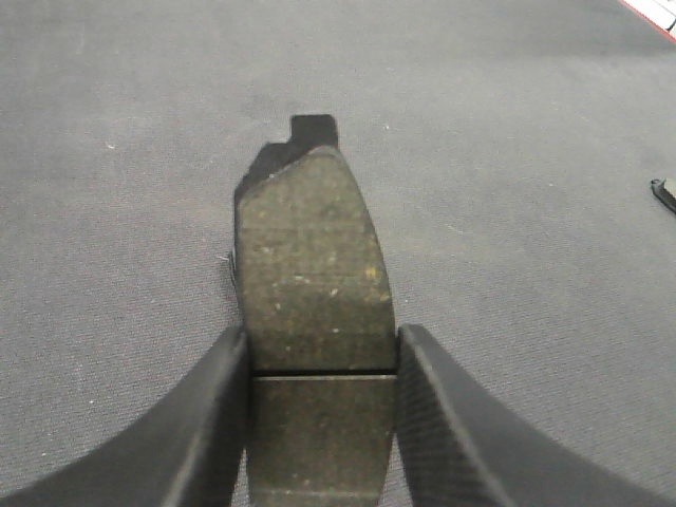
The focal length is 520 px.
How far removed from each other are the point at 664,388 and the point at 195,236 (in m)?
0.38

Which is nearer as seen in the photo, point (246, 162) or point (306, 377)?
point (306, 377)

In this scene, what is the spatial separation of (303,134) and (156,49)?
512mm

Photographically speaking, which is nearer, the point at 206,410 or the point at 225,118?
the point at 206,410

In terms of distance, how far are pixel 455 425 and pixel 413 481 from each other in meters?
0.03

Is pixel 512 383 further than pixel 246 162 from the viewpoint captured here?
No

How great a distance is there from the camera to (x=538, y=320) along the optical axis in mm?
422

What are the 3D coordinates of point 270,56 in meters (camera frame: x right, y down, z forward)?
(-0.062, -0.206, 0.617)

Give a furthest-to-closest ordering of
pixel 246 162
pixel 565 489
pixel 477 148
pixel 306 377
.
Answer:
pixel 477 148, pixel 246 162, pixel 306 377, pixel 565 489

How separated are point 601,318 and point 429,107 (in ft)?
0.97

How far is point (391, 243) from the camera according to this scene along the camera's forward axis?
44.8 centimetres

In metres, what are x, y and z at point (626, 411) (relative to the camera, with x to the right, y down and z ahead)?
(0.221, 0.132, 0.382)

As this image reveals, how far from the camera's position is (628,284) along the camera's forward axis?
1.533 ft

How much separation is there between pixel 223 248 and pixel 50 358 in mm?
140

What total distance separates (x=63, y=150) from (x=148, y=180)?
0.259ft

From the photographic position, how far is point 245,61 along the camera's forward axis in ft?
1.97

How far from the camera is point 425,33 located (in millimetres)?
730

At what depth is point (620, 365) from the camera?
407 mm

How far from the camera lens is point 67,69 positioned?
532 millimetres

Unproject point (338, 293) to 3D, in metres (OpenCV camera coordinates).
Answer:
(0.003, 0.014, 0.119)

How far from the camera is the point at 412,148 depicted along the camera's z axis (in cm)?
54.5

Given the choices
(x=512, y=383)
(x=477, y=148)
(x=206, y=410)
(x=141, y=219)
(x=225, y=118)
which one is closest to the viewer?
(x=206, y=410)

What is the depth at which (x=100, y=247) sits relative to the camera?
0.39 meters
